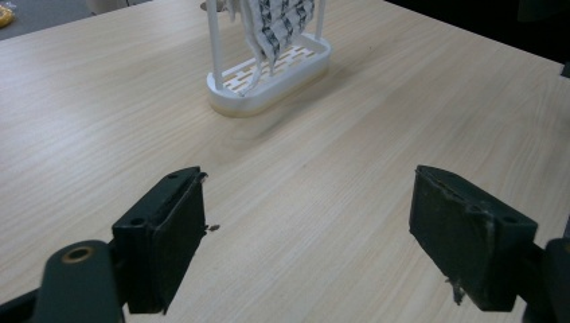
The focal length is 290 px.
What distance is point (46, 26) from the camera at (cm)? 173 cm
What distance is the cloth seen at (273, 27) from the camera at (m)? 0.25 m
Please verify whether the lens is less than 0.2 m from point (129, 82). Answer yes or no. no
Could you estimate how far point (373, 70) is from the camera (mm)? 369 mm
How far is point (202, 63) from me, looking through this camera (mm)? 355 mm
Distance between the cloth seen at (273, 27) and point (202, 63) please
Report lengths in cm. 14 cm
